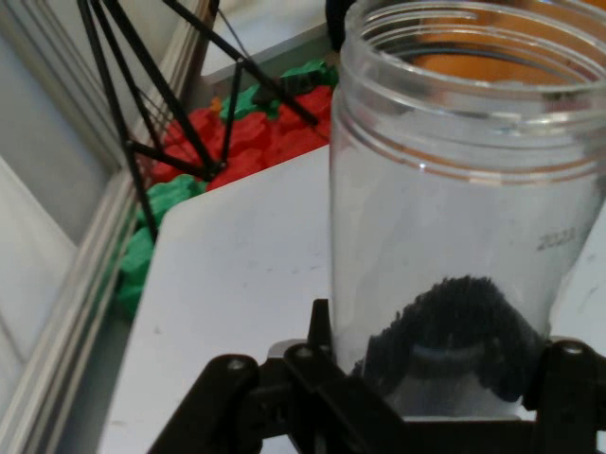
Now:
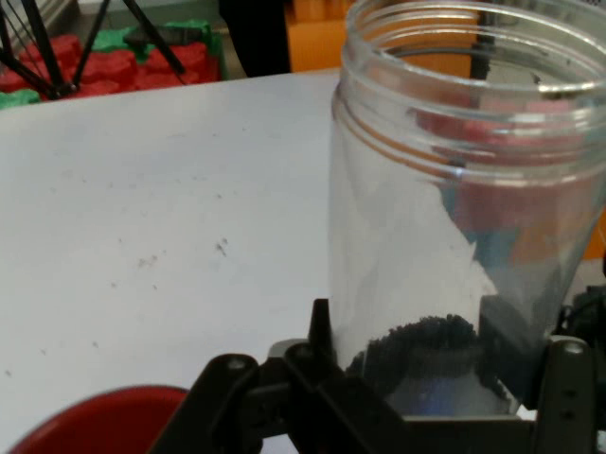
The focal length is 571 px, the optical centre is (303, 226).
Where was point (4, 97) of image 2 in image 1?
[166, 187]
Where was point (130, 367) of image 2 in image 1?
out of view
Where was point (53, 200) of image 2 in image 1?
[248, 297]
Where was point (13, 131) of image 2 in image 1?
[191, 228]
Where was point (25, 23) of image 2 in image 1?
[162, 108]
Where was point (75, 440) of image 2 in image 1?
out of view
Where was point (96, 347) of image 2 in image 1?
out of view
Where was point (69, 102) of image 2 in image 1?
[229, 187]
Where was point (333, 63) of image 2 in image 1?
hidden
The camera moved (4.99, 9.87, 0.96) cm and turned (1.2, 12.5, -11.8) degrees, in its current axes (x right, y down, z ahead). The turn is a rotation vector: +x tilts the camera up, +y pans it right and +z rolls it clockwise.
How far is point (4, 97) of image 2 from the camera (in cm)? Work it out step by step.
Match in image 1: (166, 187)
Lens distortion: small
Without the rotation = (166, 187) rotated by (-1.2, -12.5, 11.8) degrees = (37, 154)
Shift in y = 154 - 97 = 57 px
Pixels from centre = 154 - 226 = -72 px
Depth = (focal length * move down - pixels from centre * move ahead) / shift = (571 * 9.87 - (-72) * 0.96) / 57 = (5635.77 - (-69.12)) / 57 = 5704.89 / 57 = 100.1 cm
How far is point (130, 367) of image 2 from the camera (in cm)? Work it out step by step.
Match in image 1: out of view, so can't triangulate
Estimated depth ~ 44.3 cm
